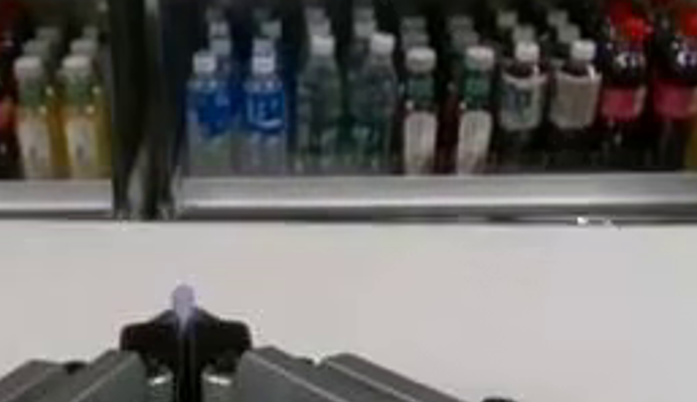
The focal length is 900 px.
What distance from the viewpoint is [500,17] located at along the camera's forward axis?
54.35 inches

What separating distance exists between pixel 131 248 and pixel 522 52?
3.073 ft

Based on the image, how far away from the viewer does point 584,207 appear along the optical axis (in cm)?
130.1

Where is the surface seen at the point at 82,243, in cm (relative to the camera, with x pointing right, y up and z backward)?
(-13.1, -2.1, -43.1)

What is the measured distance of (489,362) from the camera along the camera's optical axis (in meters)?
0.374

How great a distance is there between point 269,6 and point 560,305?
3.577 feet

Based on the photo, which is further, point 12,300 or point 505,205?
point 505,205

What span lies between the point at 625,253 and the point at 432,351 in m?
0.123

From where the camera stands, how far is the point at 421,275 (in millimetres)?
424

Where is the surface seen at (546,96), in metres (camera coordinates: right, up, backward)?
(0.270, 0.145, -1.311)

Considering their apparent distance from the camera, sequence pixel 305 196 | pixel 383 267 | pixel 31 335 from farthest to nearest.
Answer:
pixel 305 196 → pixel 383 267 → pixel 31 335

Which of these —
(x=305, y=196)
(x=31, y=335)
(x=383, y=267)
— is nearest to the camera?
(x=31, y=335)

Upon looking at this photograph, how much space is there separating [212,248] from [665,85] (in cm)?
101.2

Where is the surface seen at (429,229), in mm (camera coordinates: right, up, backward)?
(38, -14, -456)

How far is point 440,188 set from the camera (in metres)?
1.286

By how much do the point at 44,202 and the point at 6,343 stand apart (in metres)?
0.912

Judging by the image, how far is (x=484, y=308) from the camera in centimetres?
40.4

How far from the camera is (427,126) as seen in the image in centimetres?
129.1

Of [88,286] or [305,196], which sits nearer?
[88,286]

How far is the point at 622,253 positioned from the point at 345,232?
0.425 feet

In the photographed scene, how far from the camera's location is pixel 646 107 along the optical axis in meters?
1.333

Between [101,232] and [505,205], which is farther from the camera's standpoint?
[505,205]

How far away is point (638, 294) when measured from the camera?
420 mm
